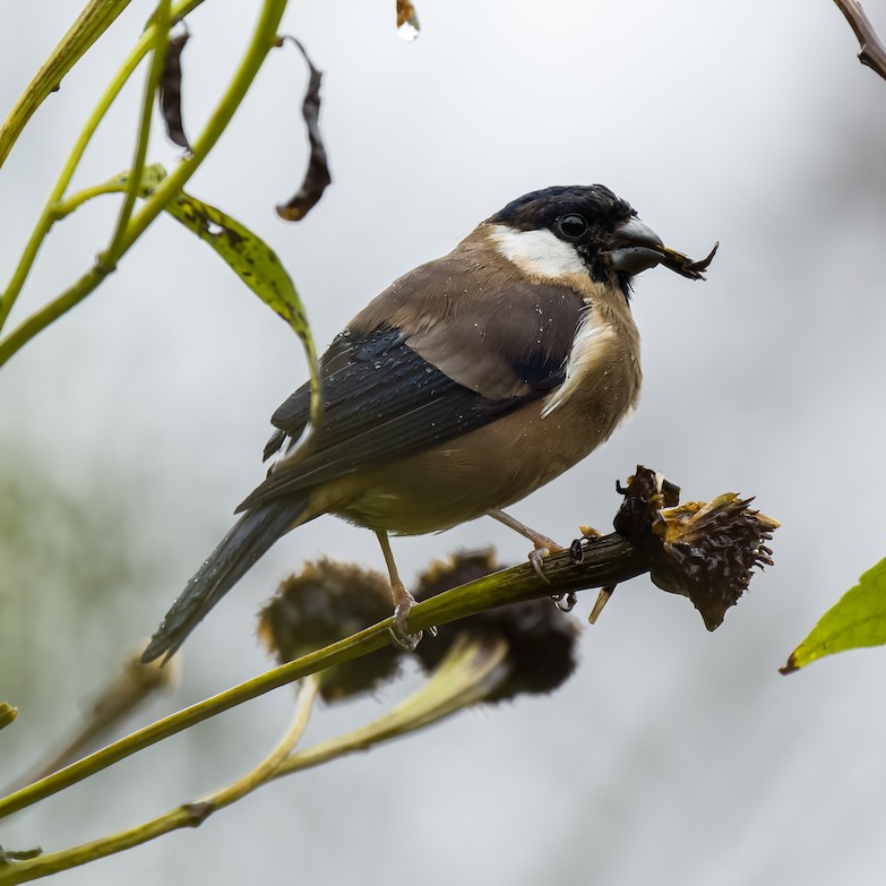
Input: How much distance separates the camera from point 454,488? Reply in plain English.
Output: That's 433 mm.
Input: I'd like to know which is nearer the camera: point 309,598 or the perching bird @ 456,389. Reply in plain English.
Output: It looks like point 309,598 is nearer.
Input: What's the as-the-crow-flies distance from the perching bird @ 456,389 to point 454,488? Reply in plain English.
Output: About 32 mm.
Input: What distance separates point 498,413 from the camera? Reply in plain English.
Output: Around 452 mm.
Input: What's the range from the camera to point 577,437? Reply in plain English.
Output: Maybe 454 mm.
